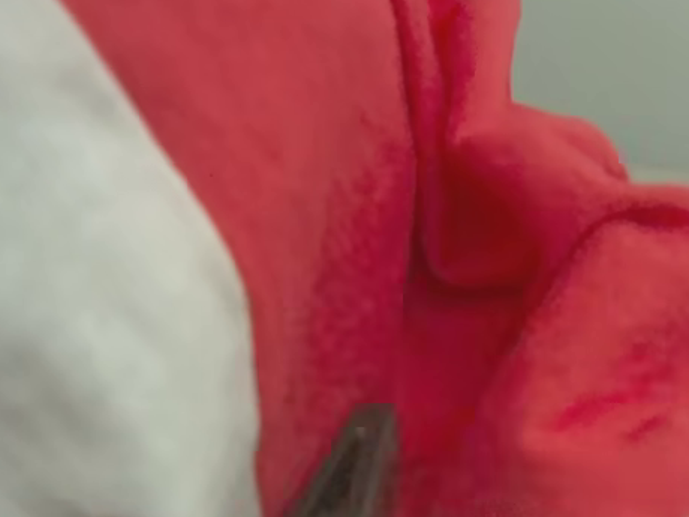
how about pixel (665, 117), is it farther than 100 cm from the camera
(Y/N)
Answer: N.
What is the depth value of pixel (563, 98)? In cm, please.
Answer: 69.1 cm.
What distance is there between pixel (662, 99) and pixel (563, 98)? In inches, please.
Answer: 5.3 in.
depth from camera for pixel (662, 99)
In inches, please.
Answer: 29.3 in.
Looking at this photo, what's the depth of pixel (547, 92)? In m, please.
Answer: 0.679 m.
